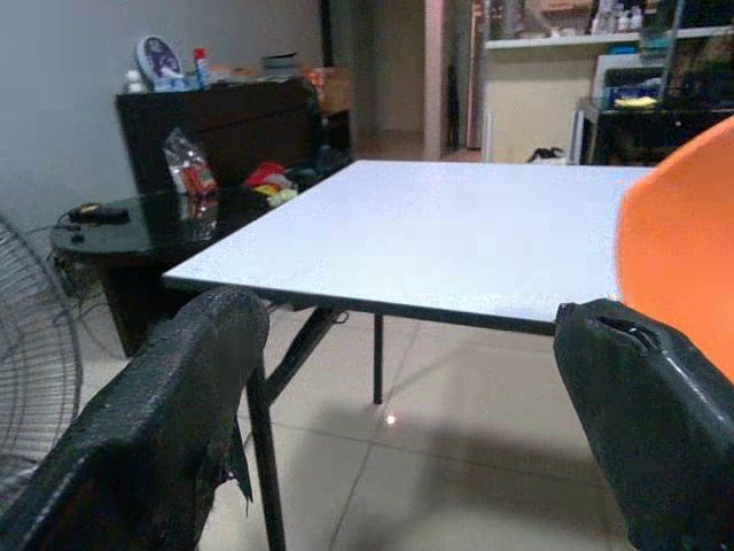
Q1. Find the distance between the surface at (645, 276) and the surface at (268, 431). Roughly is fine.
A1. 552 millimetres.

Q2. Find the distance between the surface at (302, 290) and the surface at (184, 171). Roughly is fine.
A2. 1375 millimetres.

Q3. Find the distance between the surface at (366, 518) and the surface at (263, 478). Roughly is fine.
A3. 322 millimetres.

